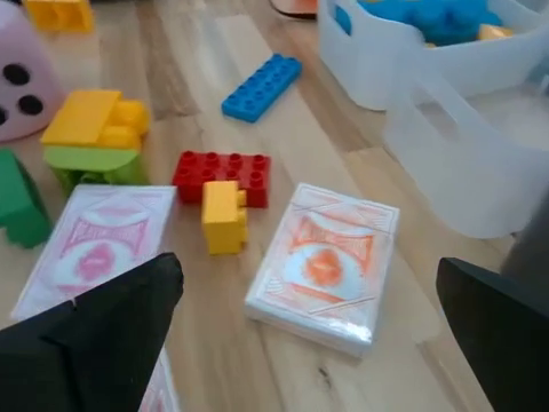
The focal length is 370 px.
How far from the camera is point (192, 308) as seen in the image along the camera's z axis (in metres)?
0.21

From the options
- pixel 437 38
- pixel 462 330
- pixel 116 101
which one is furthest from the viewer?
pixel 437 38

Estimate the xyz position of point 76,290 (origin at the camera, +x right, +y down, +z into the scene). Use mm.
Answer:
(-104, 44, 193)

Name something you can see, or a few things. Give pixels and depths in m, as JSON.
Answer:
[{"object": "red block", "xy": [221, 174], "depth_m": 0.248}, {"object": "small yellow block", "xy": [223, 215], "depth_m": 0.210}, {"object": "green block", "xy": [12, 196], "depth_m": 0.218}, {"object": "blue block", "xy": [260, 87], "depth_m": 0.334}]

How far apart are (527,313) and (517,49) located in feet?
0.98

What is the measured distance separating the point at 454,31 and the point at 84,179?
32.3cm

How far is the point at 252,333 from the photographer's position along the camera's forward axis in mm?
198

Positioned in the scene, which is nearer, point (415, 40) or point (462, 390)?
point (462, 390)

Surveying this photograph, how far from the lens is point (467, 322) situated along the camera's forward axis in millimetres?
92

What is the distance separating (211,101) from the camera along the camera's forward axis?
33.6 cm

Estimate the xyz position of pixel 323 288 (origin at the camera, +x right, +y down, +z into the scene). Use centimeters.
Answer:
(2.5, 4.3, 19.5)

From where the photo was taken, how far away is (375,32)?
269 millimetres

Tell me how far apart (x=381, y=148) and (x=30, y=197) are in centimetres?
24.5

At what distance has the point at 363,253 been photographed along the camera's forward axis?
209mm

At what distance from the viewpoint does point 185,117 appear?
320 millimetres

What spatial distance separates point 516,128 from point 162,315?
330mm

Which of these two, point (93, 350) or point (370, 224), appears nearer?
point (93, 350)

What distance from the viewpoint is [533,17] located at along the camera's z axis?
33.5 centimetres
